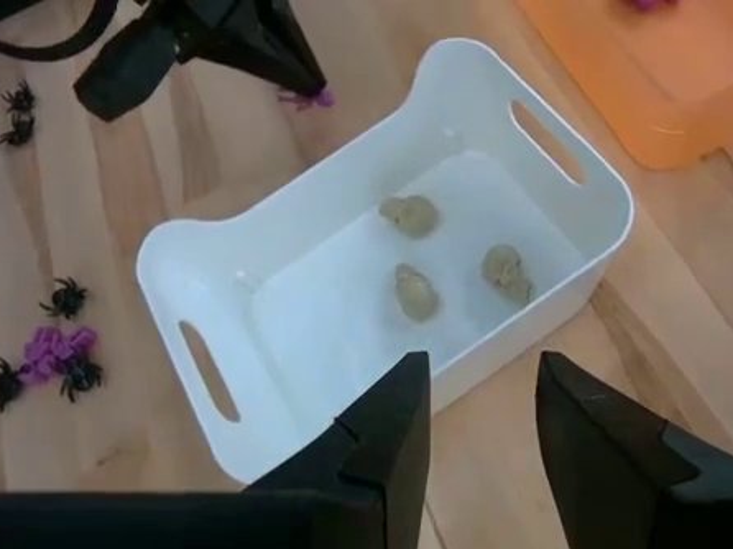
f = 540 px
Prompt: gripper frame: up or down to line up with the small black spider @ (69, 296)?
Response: down

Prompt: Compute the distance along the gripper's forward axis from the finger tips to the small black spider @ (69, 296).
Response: 22.1 centimetres

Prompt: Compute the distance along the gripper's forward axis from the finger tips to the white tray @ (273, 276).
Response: 20.3 centimetres

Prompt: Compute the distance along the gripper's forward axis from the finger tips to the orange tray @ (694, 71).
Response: 25.2 centimetres

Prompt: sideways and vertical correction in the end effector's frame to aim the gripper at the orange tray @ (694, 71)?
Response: 14.0 centimetres right and 6.8 centimetres up

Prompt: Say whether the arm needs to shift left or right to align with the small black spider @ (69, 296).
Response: left

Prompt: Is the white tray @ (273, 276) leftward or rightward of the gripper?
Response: left

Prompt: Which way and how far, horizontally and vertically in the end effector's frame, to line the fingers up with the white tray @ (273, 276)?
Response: 11.1 centimetres left and 4.7 centimetres down

